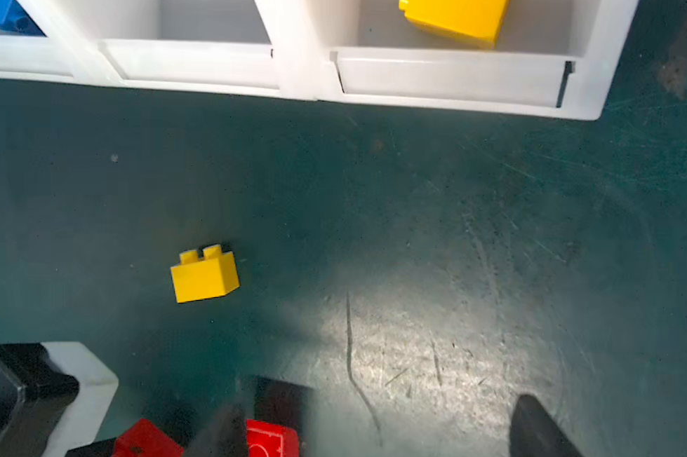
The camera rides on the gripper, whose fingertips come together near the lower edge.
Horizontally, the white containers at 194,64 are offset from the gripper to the left.
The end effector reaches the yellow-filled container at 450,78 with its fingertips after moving 4 cm right, 3 cm up and 12 cm forward.
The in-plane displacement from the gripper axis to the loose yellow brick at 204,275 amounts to 9 cm left and 8 cm down.
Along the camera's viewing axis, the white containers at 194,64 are 22 cm out.
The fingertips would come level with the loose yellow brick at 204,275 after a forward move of 14 cm.
